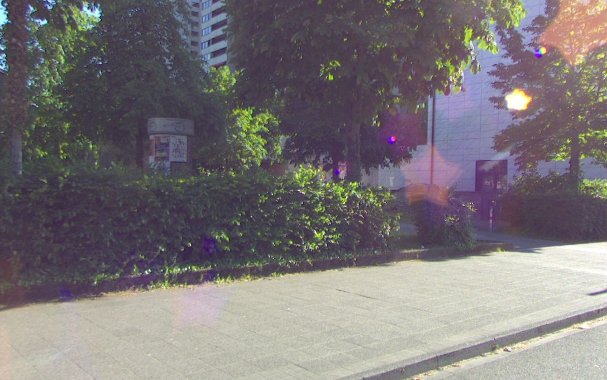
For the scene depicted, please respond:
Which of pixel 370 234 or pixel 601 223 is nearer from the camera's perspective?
pixel 370 234

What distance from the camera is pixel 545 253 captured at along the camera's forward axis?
1314 cm

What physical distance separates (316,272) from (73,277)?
388 cm

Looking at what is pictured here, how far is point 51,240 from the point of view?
688cm

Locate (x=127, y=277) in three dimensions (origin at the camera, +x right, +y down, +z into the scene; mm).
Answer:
(-2335, 1114, 7214)

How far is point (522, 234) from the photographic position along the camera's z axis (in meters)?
17.5

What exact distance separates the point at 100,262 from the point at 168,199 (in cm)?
134

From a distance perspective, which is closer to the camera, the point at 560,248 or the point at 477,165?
the point at 560,248

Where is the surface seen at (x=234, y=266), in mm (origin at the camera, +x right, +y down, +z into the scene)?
(-1065, 1129, 8406)

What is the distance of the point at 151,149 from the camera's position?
12985 mm

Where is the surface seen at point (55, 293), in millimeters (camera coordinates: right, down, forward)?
(-3024, 1205, 6570)

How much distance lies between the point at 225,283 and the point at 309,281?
1304mm

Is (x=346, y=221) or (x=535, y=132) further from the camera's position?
(x=535, y=132)

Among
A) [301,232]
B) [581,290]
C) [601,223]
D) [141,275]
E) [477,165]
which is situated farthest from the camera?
[477,165]

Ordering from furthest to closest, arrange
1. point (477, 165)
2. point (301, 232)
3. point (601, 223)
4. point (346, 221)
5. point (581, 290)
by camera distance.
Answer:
1. point (477, 165)
2. point (601, 223)
3. point (346, 221)
4. point (301, 232)
5. point (581, 290)

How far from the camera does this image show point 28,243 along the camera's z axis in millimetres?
6616

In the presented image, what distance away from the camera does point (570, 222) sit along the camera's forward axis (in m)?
18.1

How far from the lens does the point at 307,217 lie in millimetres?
9766

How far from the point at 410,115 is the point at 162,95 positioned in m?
63.0

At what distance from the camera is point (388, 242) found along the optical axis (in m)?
11.3

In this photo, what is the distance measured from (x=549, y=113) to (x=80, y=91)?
16148mm

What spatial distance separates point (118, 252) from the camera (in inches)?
293

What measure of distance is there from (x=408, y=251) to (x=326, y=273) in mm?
2902
